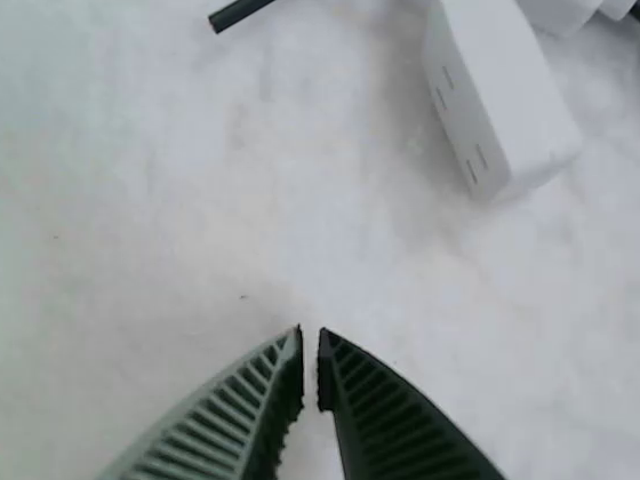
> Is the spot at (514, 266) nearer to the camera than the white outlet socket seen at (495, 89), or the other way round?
white outlet socket seen at (495, 89)
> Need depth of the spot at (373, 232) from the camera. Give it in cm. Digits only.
18
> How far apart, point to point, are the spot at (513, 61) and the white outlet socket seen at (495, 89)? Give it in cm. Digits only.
1
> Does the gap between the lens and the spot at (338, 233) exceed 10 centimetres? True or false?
true
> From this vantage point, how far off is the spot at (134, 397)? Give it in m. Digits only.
0.17
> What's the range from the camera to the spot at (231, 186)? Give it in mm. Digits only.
177
